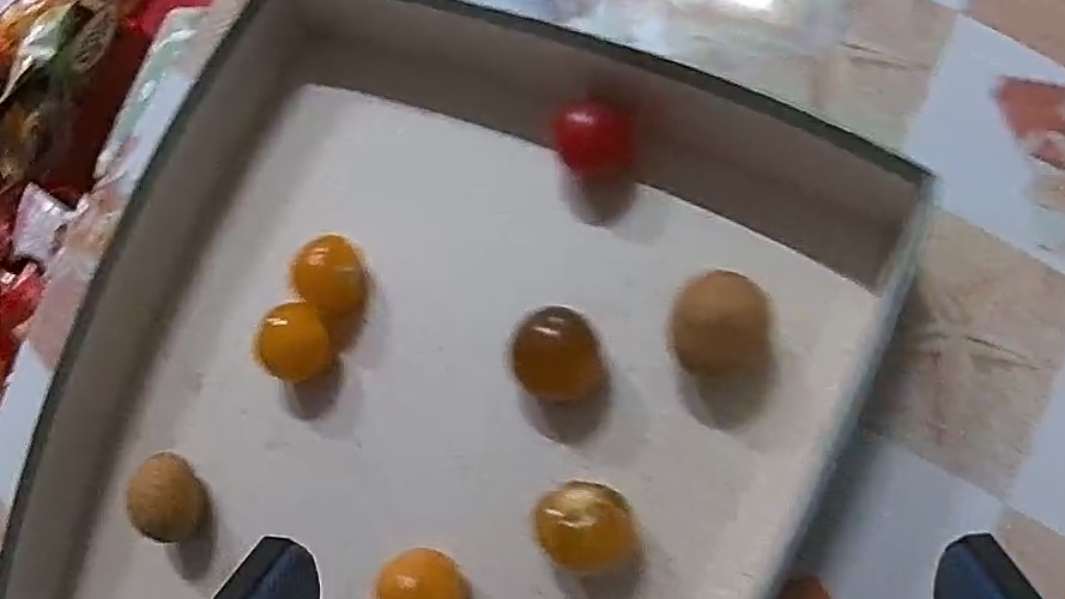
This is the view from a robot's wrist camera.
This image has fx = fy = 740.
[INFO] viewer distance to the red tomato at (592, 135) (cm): 18
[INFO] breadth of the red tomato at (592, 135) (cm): 2
